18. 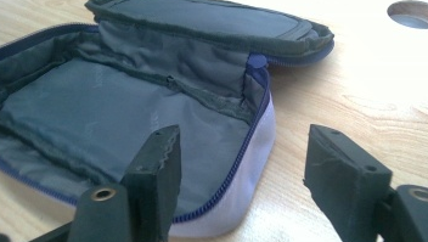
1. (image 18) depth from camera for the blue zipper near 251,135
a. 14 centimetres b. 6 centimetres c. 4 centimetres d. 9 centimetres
a. 14 centimetres
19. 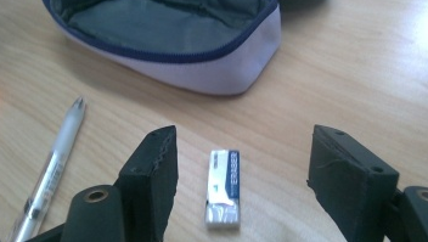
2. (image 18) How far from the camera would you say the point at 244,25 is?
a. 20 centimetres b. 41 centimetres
a. 20 centimetres
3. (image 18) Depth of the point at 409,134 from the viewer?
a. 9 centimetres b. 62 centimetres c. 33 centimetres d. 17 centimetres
d. 17 centimetres
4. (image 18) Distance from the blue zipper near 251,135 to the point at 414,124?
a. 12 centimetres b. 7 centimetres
a. 12 centimetres
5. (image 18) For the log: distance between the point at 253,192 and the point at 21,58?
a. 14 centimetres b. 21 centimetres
b. 21 centimetres
